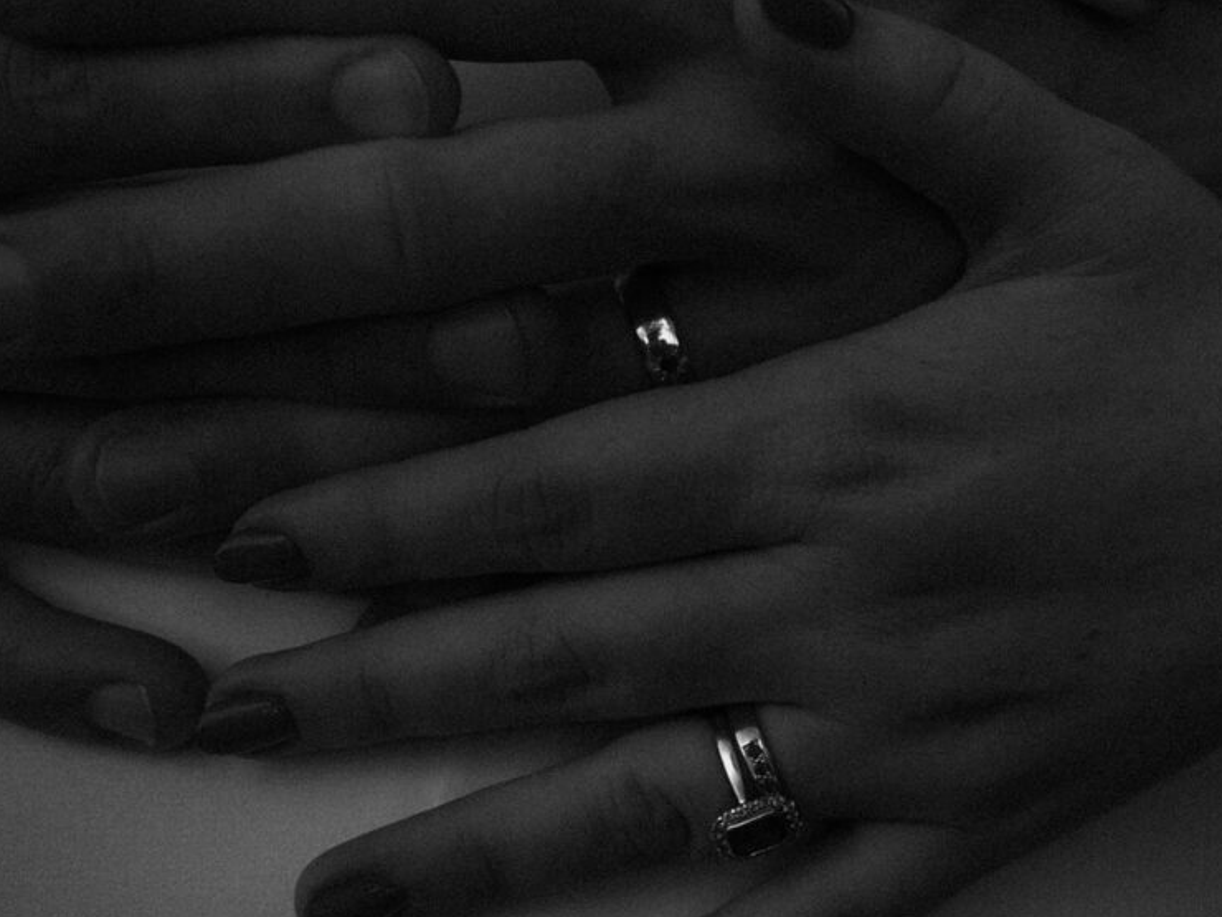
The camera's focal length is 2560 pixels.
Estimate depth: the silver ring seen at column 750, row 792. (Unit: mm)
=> ~323 mm
